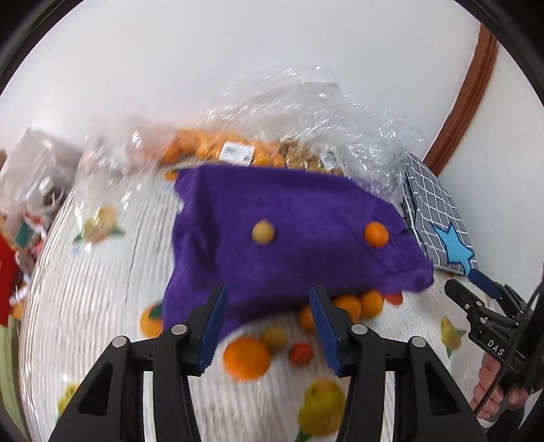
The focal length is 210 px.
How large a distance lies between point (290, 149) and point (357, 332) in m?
0.375

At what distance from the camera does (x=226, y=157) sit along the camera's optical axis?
1.151 ft

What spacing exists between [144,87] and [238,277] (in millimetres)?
411

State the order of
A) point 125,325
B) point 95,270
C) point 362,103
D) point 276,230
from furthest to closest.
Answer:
1. point 362,103
2. point 276,230
3. point 95,270
4. point 125,325

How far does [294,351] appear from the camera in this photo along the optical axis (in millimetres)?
168

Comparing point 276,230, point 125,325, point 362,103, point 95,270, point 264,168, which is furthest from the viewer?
point 362,103

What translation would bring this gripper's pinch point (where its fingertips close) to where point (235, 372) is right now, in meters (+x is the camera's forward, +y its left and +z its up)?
(0.009, 0.026, -0.073)

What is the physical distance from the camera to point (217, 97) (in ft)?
1.107

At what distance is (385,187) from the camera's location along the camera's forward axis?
350mm

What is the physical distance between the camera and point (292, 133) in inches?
15.13

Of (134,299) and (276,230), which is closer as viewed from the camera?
(134,299)

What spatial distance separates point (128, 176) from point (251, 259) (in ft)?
0.712

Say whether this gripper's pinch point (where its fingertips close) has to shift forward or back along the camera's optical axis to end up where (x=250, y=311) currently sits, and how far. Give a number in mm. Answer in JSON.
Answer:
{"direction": "forward", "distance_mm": 51}

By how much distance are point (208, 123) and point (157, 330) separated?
1.155 feet

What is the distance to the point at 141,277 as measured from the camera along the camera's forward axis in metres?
0.196

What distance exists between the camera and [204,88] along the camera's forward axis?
1.069 ft

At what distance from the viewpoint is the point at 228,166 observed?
298 mm

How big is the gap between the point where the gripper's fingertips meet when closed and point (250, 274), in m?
0.098

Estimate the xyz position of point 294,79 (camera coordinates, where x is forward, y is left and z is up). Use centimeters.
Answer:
(33.9, -5.3, 31.9)

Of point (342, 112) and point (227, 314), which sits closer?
point (227, 314)

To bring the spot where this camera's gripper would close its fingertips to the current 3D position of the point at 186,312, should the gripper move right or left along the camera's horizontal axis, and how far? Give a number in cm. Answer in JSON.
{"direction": "left", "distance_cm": 7.1}

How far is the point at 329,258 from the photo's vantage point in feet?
0.865

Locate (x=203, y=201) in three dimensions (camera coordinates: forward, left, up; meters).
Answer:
(0.257, 0.084, 0.044)

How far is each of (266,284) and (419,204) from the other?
366 mm

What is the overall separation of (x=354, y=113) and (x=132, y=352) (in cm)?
43.4

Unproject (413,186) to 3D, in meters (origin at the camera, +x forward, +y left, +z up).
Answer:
(0.368, -0.317, 0.106)

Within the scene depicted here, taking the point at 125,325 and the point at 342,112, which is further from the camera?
the point at 342,112
